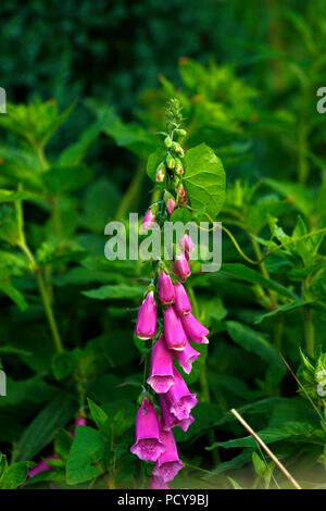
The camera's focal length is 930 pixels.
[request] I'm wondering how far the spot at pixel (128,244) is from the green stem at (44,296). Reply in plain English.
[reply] About 0.120 metres.
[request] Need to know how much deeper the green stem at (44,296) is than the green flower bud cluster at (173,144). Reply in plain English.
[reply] Depth difference is 0.288 metres.
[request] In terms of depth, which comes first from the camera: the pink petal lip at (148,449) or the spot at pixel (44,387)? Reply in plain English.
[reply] The pink petal lip at (148,449) is the nearer one.
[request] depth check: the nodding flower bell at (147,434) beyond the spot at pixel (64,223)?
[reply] no
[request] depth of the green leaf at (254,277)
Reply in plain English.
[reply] Estimated at 0.781 metres.
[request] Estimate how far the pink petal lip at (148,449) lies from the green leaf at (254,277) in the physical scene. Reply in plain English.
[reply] roughly 0.171 metres
